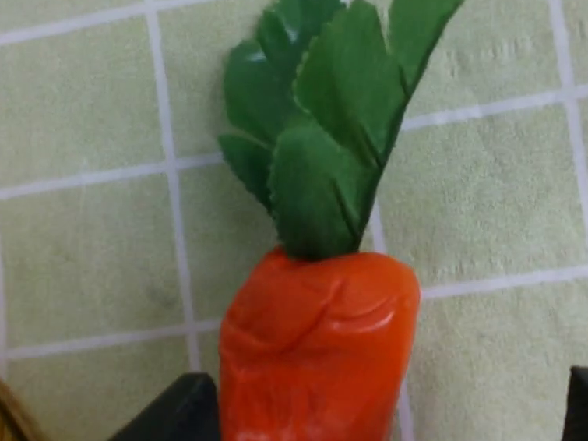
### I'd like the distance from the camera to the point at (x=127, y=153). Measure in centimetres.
18.1 centimetres

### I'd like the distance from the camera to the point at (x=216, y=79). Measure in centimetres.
17.9 centimetres

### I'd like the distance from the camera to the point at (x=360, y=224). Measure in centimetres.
14.1 centimetres

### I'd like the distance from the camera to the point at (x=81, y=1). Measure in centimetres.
19.0 centimetres

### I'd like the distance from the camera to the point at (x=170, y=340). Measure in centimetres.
17.4 centimetres

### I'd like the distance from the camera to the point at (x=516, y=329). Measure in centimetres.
15.5 centimetres

